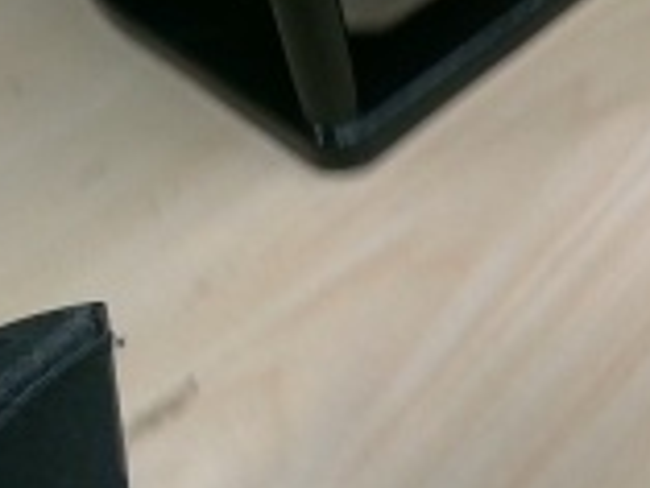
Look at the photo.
Give me the depth of the surface at (x=64, y=196).
I'd estimate 272 mm.
Depth reading at the surface at (x=428, y=117)?
The camera is 262 mm from the surface at (x=428, y=117).
Where along the depth axis is the surface at (x=287, y=204), counting from the camera?
It's roughly 253 mm from the lens.
